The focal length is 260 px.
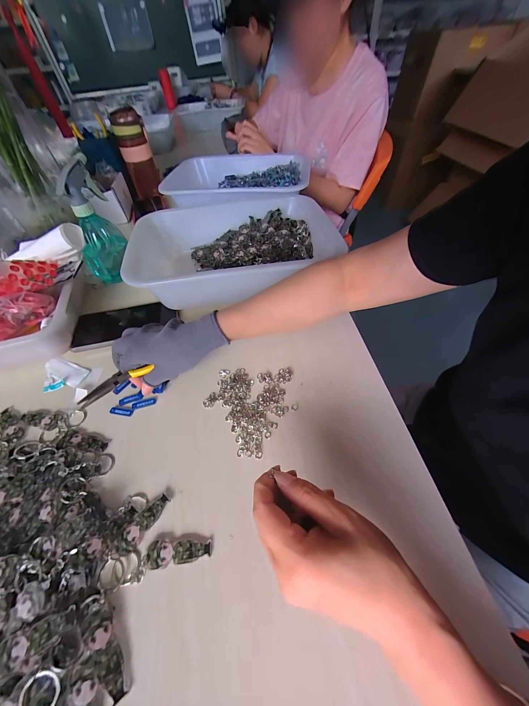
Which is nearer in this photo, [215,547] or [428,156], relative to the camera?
[215,547]

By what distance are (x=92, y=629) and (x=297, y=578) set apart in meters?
0.19

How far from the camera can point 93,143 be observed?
65.9 centimetres

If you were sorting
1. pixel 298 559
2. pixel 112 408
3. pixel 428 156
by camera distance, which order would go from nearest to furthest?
pixel 298 559, pixel 112 408, pixel 428 156

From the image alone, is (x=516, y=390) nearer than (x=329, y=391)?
Yes

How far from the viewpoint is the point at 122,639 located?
0.20 metres

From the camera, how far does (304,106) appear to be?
0.77m

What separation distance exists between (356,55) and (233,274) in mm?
788

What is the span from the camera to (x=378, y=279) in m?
0.30

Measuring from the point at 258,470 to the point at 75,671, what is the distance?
0.20 metres

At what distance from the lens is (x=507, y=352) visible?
0.21 m

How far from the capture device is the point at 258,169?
71.5 centimetres

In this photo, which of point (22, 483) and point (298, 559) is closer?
point (298, 559)

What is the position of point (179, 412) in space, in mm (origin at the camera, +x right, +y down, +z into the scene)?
(-109, 77, 327)

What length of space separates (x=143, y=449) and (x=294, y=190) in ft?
1.78

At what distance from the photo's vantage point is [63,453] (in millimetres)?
292

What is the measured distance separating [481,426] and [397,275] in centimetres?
16.6

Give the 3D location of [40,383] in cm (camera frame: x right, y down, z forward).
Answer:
(-32.2, 4.3, 36.7)

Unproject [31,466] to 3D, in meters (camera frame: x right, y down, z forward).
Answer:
(-0.256, 0.125, 0.280)

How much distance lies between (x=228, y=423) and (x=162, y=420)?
0.280 feet

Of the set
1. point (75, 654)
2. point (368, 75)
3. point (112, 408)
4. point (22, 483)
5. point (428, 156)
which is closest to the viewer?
point (75, 654)

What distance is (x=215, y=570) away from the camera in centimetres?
22.8

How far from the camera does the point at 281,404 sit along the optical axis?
0.32m
